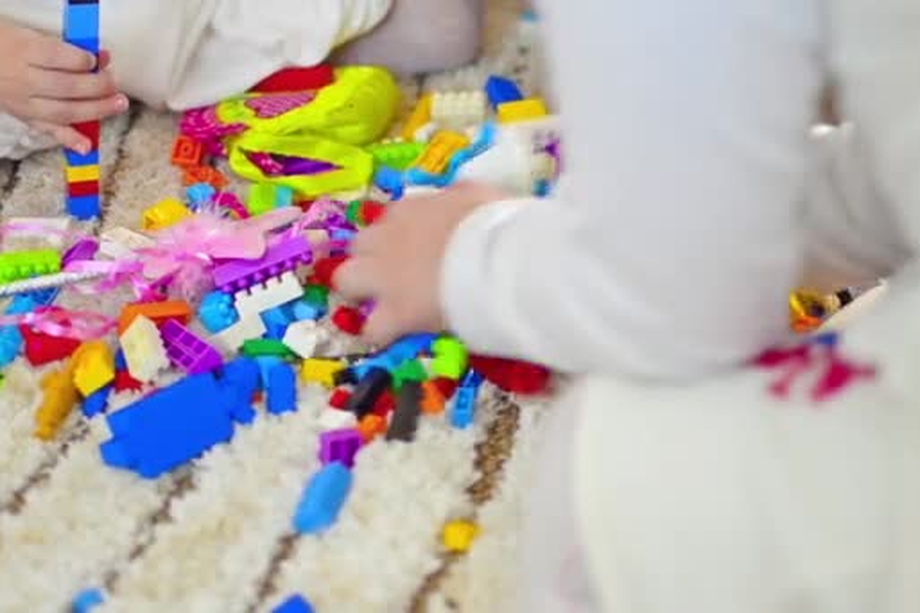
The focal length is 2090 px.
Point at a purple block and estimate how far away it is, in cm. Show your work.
Location: (264, 266)
Opposite edges: (216, 284), (309, 248)
Apparent span = √((309 − 216)² + (284 − 248)²) = 100 px
Real span ≈ 4.9 cm
Depth = focal length × real span ÷ apparent span = 2090 × 4.9 ÷ 100 = 102.4 cm
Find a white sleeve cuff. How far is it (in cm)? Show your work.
Location: (476, 275)
Opposite edges: (467, 345), (488, 205)
Apparent span = √((488 − 467)² + (345 − 205)²) = 142 px
Real span ≈ 5.6 cm
Depth = focal length × real span ÷ apparent span = 2090 × 5.6 ÷ 142 = 82.4 cm
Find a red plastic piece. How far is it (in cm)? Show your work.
Location: (513, 375)
Opposite edges: (470, 362), (547, 384)
Apparent span = √((547 − 470)² + (384 − 362)²) = 80 px
Real span ≈ 3.7 cm
Depth = focal length × real span ÷ apparent span = 2090 × 3.7 ÷ 80 = 96.7 cm
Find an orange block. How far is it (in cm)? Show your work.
Location: (155, 312)
Opposite edges: (117, 323), (190, 307)
Apparent span = √((190 − 117)² + (323 − 307)²) = 75 px
Real span ≈ 3.6 cm
Depth = focal length × real span ÷ apparent span = 2090 × 3.6 ÷ 75 = 100.3 cm
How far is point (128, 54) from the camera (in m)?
1.16
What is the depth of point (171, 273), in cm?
103.3
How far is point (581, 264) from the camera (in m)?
0.78
